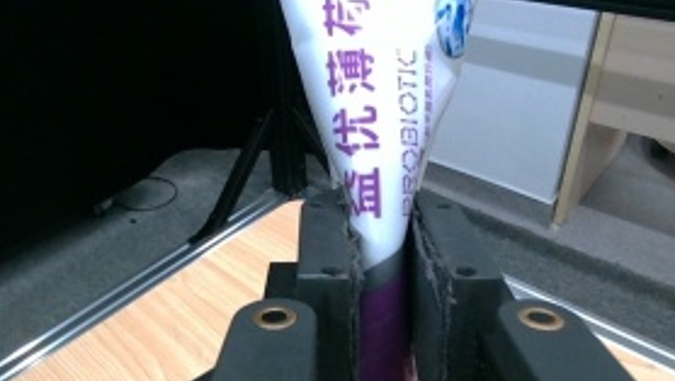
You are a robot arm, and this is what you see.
Say the depth of the toothpaste tube at x=382, y=93. 88 millimeters.
Tell me how far into the scene point x=324, y=299 sits, measured from the camera. 75 millimeters.
How far does point x=671, y=239 lie from the point of view of this shot? 1392 millimeters.
What distance is there between the toothpaste tube at x=382, y=93 and point x=625, y=294? 1350 millimeters.
